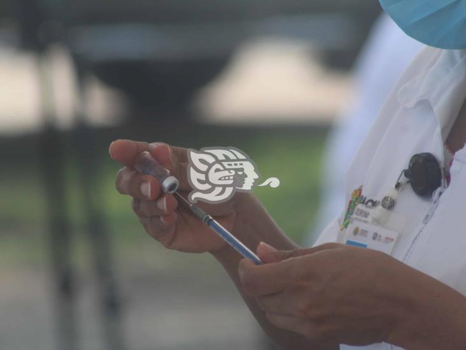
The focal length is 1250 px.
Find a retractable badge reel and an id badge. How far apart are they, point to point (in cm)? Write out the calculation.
Retractable badge reel: at (417, 181), depth ≈ 102.7 cm
Id badge: at (373, 230), depth ≈ 104.8 cm
Gap across the image ≈ 5.4 cm
Depth gap = 104.8 - 102.7 = 2.1 cm
Straight-line distance = √(gap across the image² + depth gap²) = √(5.4² + 2.1²) = 5.8 cm
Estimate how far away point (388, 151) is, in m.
1.105
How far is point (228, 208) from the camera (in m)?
1.050
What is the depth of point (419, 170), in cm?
102.9
